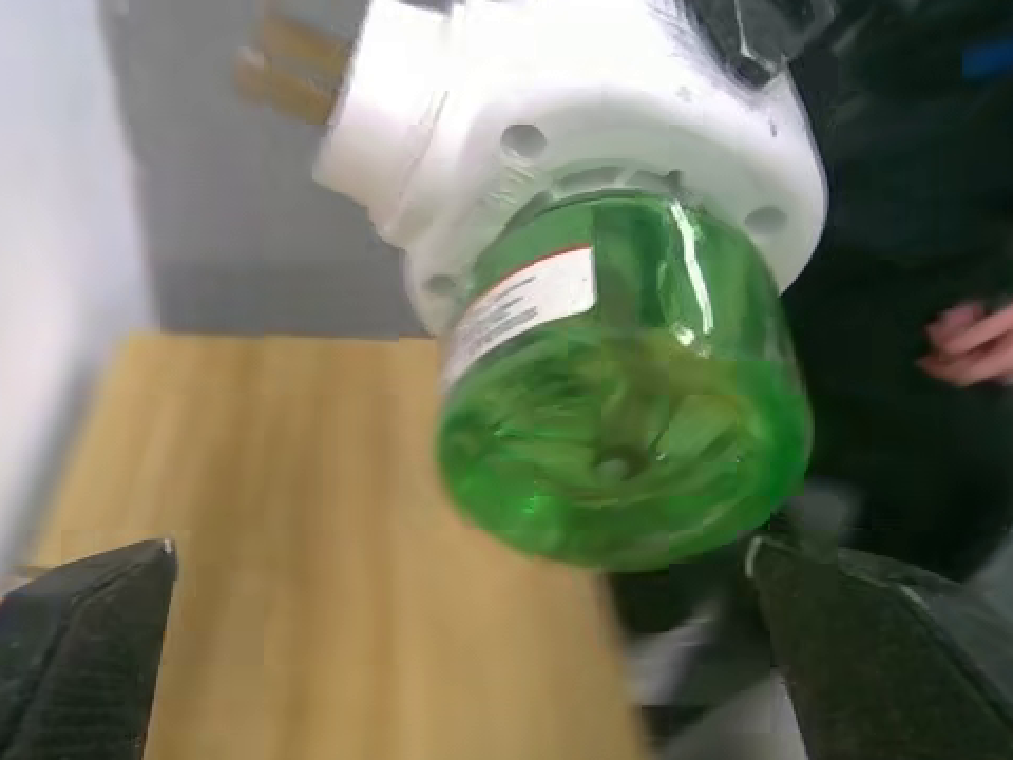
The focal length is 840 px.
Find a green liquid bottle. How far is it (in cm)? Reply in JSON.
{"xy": [625, 427], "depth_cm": 10.7}
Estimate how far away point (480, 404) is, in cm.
10.7
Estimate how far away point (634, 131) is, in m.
0.105
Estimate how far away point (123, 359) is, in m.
0.577
